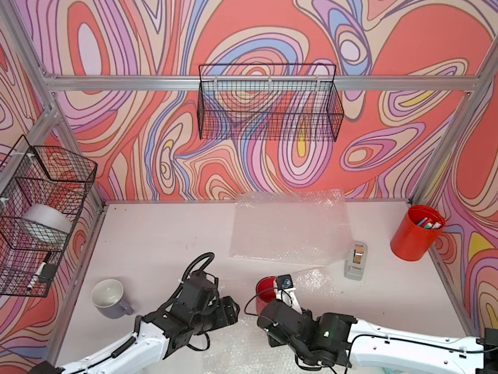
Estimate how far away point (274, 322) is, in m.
0.58
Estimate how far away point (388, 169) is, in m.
1.18
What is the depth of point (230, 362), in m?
0.85
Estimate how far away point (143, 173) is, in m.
1.17
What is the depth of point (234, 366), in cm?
84.9
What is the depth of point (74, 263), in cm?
109.7
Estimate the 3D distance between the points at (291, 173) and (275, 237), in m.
0.24
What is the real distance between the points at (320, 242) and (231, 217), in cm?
32.0
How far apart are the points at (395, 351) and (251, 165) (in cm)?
81.0
